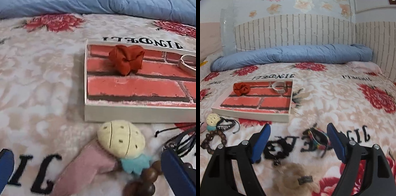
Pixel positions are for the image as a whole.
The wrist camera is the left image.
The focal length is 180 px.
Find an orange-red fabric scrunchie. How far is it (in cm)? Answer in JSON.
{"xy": [126, 58], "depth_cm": 34.2}
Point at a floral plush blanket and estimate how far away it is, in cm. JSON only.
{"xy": [17, 95], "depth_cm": 30.4}
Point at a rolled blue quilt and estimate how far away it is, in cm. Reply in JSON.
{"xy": [104, 0], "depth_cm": 75.9}
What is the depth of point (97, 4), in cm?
76.9
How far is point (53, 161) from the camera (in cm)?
20.9
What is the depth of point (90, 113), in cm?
24.8
